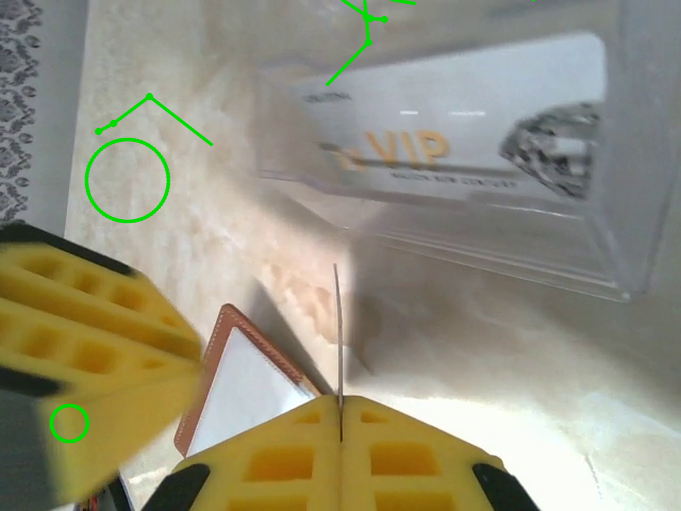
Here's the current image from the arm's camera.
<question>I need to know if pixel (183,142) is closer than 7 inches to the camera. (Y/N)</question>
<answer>N</answer>
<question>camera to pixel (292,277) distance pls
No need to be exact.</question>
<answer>8 inches</answer>
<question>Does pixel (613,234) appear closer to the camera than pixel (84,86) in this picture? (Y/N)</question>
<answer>Y</answer>
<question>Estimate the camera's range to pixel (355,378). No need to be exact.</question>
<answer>7 inches</answer>
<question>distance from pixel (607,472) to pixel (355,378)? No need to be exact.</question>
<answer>4 inches</answer>
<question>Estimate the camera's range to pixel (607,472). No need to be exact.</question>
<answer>4 inches</answer>
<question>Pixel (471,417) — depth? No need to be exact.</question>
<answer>5 inches</answer>
